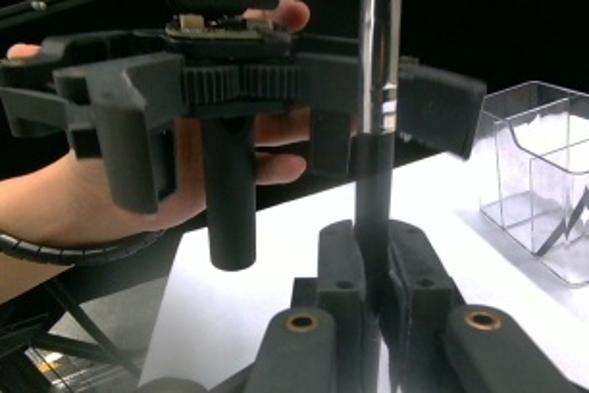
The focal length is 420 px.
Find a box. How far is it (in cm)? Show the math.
Pixel: (555, 130)
Edge pixels: (546, 264), (584, 93)
Size in the image = sqrt((584 - 546)**2 + (264 - 93)**2) = 175 px
Actual size ~ 11.9 cm
Depth = focal length * actual size / size in the image = 420 * 11.9 / 175 = 28.6 cm
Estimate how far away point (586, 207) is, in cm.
24.9
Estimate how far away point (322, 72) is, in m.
0.156
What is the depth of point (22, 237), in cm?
22.3
